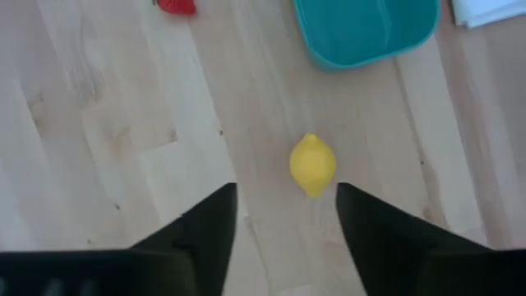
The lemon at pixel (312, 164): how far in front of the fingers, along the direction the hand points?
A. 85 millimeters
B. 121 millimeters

B

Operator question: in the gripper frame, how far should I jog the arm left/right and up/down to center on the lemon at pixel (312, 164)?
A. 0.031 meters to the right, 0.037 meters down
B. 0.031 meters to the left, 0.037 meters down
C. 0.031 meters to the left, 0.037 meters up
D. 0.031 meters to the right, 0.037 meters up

A

